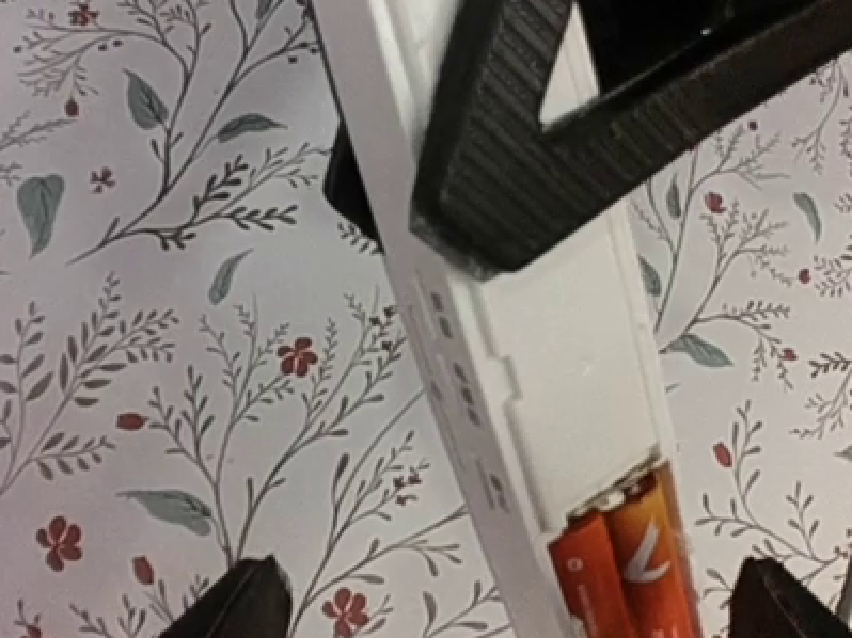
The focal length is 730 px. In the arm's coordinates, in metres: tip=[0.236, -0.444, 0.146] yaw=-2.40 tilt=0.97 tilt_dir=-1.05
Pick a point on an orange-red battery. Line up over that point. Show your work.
Orange-red battery: at (581, 553)
Going straight down, the gripper lands at: (481, 603)
Offset right in the picture ≈ 0.010 m
Offset up in the picture ≈ 0.007 m
Picture right, in the arm's axes = (cos(yaw), sin(yaw)) = (cos(-2.40), sin(-2.40)) = (-0.737, -0.675)
Picture up, in the arm's axes = (-sin(yaw), cos(yaw)) = (0.675, -0.737)
Move = offset right · picture right + offset up · picture up = 0.010 · (-0.737, -0.675) + 0.007 · (0.675, -0.737) = (-0.003, -0.012) m
Target = tip + move = (0.236, -0.444) + (-0.003, -0.012) = (0.233, -0.456) m
Distance to move = √((-0.003)² + (-0.012)²) = 0.012 m
Already lined up (within 0.02 m)? 0.012 < 0.02, so yes
